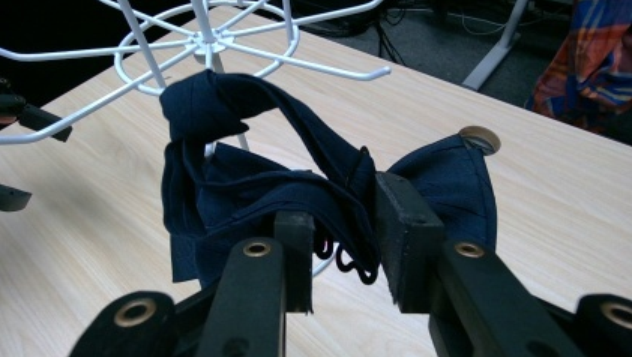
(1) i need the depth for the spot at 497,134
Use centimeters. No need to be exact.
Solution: 39 centimeters.
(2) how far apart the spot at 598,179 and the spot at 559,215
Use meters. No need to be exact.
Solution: 0.07 meters.
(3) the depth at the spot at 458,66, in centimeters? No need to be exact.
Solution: 143 centimeters.
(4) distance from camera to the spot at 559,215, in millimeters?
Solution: 324 millimeters.
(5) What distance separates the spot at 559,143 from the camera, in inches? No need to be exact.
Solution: 15 inches.
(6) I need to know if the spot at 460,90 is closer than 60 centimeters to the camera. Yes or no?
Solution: Yes.
